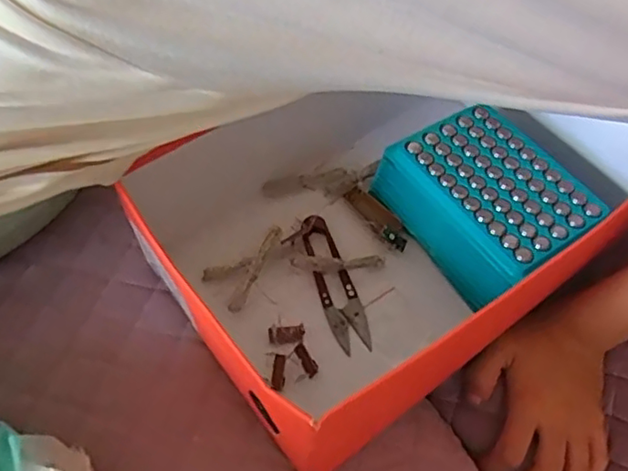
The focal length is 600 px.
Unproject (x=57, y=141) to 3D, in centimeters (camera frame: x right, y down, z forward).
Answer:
(-9.9, -3.6, 23.5)

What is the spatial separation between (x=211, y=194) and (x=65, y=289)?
116 millimetres

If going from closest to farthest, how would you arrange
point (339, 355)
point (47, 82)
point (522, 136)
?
point (47, 82) → point (339, 355) → point (522, 136)

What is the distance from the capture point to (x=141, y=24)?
20.1cm

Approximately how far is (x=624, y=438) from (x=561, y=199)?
174mm

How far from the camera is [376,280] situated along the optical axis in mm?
409

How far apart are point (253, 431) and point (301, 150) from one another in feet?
0.679

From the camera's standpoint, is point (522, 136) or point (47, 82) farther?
point (522, 136)

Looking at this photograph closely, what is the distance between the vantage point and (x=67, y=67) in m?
0.205

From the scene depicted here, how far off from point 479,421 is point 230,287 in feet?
0.621

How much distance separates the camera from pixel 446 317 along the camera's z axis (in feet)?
1.286

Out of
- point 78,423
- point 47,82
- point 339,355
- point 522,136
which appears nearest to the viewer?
point 47,82

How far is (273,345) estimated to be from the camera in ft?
1.216

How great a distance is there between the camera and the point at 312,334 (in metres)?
0.375

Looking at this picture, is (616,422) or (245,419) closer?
(245,419)

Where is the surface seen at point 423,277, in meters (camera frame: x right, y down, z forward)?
(0.075, 0.028, 0.407)

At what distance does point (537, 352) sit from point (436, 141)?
0.515 ft

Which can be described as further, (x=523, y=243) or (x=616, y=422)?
(x=616, y=422)

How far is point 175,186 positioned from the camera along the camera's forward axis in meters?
0.416

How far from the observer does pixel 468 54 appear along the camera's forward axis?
240mm

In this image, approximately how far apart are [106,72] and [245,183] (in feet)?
0.741

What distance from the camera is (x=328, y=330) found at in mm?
379

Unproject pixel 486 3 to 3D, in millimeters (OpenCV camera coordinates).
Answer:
(63, -86, 218)
